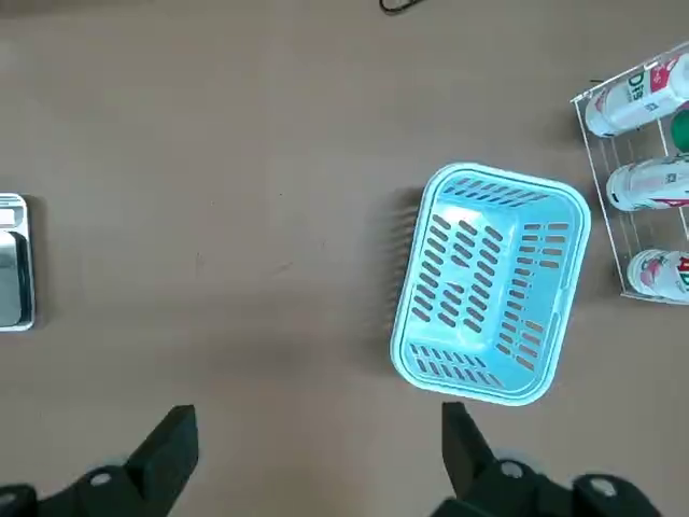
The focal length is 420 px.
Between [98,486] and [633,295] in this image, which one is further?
[633,295]

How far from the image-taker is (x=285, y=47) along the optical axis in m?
0.612

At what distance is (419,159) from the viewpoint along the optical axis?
0.624 m

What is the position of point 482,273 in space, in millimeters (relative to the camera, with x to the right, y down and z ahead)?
(210, 19, 638)

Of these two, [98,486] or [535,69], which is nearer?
[98,486]

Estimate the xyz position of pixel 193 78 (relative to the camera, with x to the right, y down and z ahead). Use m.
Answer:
(-0.226, -0.270, 0.614)

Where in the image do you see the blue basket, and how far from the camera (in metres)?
(489, 282), 0.639 metres

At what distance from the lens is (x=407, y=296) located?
508mm

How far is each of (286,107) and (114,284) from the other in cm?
37.6

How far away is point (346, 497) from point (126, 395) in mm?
381

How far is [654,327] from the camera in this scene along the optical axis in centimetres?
64.5

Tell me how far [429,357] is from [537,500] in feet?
1.688

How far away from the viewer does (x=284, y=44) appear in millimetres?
611

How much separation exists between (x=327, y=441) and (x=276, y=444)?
0.082m

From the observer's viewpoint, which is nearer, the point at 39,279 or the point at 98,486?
the point at 98,486

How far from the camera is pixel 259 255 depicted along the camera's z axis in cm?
63.3

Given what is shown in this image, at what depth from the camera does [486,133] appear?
24.50 inches

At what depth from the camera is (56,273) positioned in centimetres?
63.3
